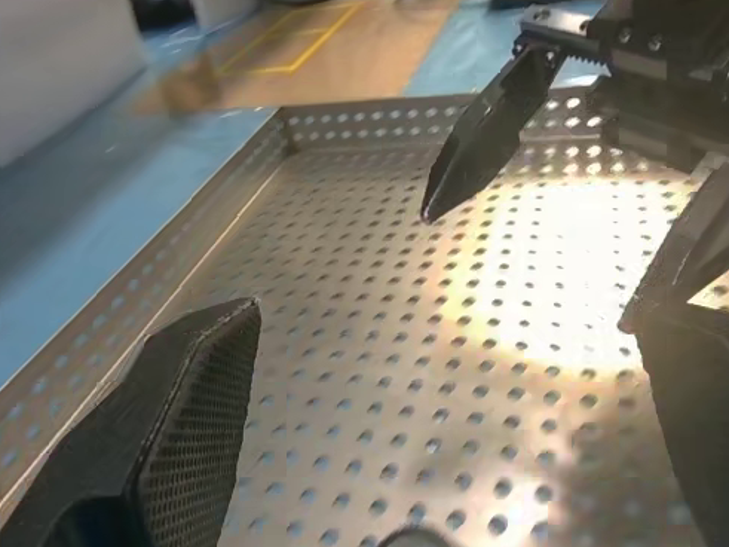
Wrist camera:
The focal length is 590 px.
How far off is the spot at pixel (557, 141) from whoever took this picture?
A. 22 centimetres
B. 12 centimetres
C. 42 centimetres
C
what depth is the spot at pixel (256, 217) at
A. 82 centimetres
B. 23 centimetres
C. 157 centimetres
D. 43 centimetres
D
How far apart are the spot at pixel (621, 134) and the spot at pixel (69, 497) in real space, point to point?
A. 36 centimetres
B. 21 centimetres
B
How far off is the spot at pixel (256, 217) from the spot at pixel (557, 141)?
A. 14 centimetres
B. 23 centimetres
B
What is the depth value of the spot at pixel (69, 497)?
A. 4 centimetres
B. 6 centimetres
B
